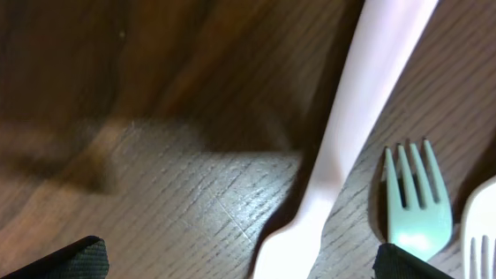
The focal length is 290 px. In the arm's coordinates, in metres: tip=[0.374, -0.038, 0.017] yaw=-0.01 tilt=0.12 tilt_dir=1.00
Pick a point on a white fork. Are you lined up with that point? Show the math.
White fork: pixel (393, 21)
Spot straight below the gripper: (234, 218)
Gap right in the image ≈ 0.050 m
Gap up in the image ≈ 0.076 m
Image right, in the arm's axes = (cos(yaw), sin(yaw)) = (cos(-0.01), sin(-0.01)) = (1.000, -0.010)
Image up, in the arm's axes = (-sin(yaw), cos(yaw)) = (0.010, 1.000)
Move = gap right × image right + gap up × image up = 0.050 × (1.000, -0.010) + 0.076 × (0.010, 1.000) = (0.051, 0.075) m
New position = tip + move = (0.374, -0.038) + (0.051, 0.075) = (0.425, 0.037) m
Distance to move = √(0.051² + 0.075²) = 0.091 m
Lined up (within 0.02 m)? 0.091 ≥ 0.02, so no
